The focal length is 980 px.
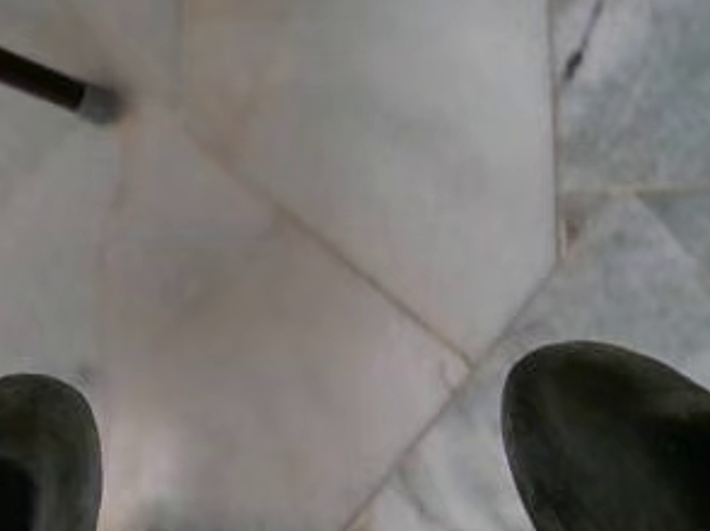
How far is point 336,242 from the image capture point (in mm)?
663

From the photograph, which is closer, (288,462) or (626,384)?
(626,384)

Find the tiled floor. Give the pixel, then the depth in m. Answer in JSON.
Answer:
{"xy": [262, 83], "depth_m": 0.673}

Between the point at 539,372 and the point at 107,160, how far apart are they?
0.581m

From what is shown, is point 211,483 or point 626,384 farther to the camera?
point 211,483

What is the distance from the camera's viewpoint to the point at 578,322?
68.2 centimetres

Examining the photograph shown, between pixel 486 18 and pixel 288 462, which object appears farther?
pixel 486 18

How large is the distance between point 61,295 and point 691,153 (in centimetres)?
43.8

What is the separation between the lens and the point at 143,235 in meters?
0.641

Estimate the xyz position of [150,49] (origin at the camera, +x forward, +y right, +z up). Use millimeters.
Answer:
(665, -139, 146)

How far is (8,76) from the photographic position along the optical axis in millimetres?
581

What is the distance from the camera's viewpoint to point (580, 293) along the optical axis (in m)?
0.686

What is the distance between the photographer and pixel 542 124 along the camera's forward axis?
27.67 inches

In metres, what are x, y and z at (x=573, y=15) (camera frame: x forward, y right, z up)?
(0.722, 0.146, 0.169)

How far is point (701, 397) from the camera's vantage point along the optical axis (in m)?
0.089

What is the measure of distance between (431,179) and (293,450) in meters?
0.204

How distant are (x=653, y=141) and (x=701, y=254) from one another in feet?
0.274

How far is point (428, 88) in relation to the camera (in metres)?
0.693
